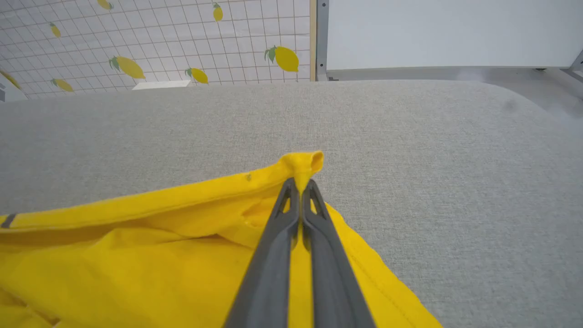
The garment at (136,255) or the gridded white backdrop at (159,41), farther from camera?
The gridded white backdrop.

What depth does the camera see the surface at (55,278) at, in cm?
12.5 centimeters.

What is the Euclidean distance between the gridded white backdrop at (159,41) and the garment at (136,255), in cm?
87.2 centimeters.

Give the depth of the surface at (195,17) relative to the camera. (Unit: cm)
70.8 centimeters.

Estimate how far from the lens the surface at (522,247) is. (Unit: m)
0.156 meters.

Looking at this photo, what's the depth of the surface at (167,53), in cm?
79.3 centimeters.

